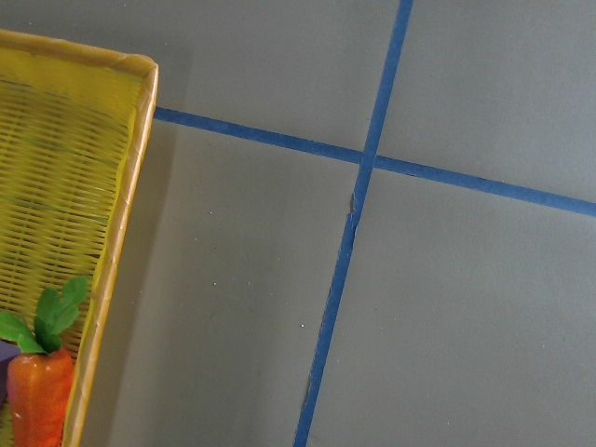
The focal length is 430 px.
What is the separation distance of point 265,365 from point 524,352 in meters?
0.20

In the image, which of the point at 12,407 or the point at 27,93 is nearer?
the point at 12,407

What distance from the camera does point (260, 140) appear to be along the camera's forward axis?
0.34m

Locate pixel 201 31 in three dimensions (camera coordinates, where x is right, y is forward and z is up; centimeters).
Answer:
(-7.8, 34.6, 15.4)

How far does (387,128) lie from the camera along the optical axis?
0.34 m

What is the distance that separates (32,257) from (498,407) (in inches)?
15.38

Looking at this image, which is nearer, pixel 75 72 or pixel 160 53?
pixel 75 72

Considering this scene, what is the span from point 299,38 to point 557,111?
208 millimetres

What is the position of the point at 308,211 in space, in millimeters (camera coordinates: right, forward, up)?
(8, 343, 8)

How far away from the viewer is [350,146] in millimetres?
341

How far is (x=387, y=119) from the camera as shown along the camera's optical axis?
1.112ft

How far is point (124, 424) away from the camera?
0.35m

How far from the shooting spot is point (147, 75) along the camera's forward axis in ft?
0.93

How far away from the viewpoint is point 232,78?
345 mm

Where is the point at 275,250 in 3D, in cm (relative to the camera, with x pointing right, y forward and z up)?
(-1.9, 34.5, -2.3)

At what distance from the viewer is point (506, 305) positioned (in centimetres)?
33.6

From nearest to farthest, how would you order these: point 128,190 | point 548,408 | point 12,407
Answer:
point 128,190
point 12,407
point 548,408

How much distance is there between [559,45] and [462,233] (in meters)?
0.16

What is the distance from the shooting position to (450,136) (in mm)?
336

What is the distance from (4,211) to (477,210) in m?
0.38

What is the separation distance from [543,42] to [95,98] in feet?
1.14

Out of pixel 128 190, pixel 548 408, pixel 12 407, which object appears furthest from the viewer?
pixel 548 408

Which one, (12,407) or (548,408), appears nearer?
(12,407)
